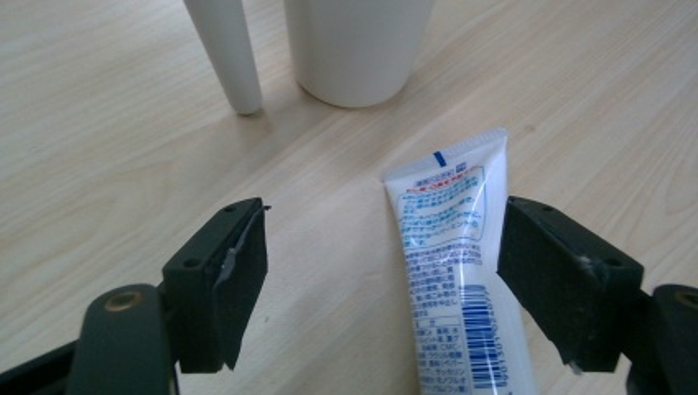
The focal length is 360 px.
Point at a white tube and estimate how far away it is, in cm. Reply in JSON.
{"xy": [216, 15], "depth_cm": 13.0}
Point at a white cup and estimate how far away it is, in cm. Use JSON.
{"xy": [354, 37], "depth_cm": 15.1}
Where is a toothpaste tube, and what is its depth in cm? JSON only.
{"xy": [446, 188], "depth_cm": 15.6}
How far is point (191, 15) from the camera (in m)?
0.13
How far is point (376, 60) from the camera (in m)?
0.16
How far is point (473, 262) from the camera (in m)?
0.13
